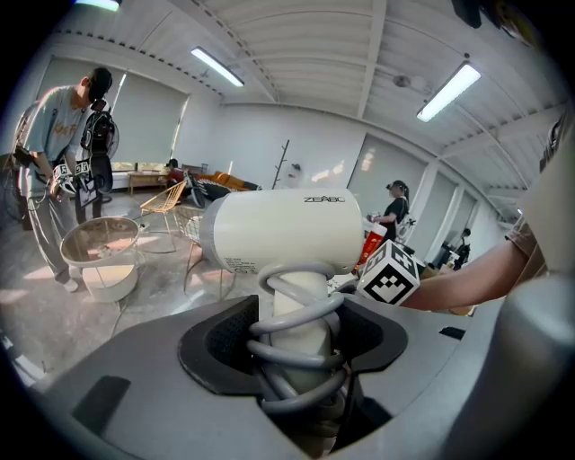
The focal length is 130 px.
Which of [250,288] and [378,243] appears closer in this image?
[378,243]

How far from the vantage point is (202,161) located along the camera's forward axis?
341.6cm

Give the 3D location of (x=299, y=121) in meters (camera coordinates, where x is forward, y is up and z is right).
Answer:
(2.662, 2.484, 0.148)

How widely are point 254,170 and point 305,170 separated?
1309 millimetres

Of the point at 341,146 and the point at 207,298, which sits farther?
the point at 341,146

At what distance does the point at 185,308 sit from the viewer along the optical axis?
30.28 inches

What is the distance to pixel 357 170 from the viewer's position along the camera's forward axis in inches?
106.34

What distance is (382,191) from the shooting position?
105.06 inches

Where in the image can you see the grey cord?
(296, 354)

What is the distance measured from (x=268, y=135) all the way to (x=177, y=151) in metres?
2.45

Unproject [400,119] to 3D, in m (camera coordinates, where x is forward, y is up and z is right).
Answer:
(1.786, 2.122, 2.071)

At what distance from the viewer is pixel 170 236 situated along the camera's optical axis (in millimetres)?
1361

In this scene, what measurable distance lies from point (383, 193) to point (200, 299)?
353.8 centimetres

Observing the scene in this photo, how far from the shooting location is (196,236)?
83.6 cm

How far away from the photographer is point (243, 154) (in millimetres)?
3188

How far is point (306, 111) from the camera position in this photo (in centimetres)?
256.2

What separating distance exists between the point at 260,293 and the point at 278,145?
3105mm

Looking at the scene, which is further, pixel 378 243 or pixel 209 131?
pixel 209 131
